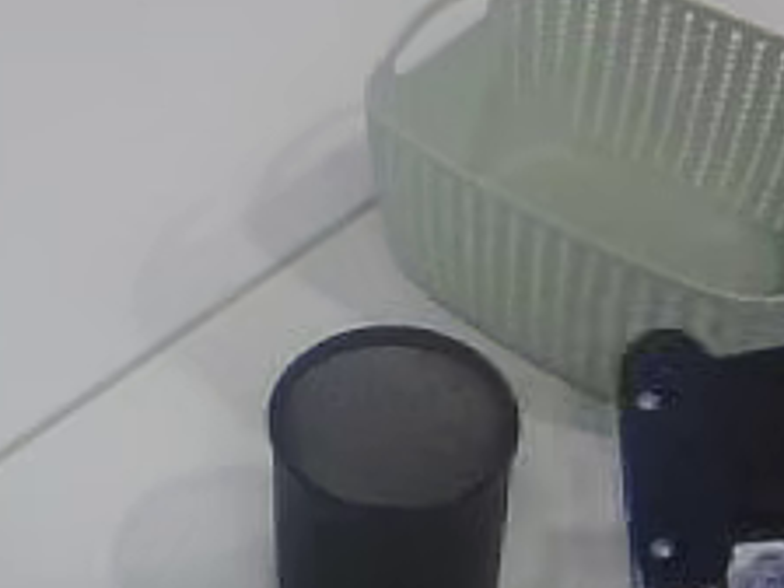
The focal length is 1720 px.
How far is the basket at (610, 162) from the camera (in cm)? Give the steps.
Actual span ≈ 17.2 cm
Edge pixels: (538, 362), (714, 12)
Span in pixels = √((714 - 538)² + (362 - 12)²) = 392 px
Depth = focal length · actual span / span in pixels = 1720 · 17.2 / 392 = 75.5 cm
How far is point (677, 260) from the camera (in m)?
0.748
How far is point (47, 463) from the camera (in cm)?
68.5
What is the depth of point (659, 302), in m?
0.626
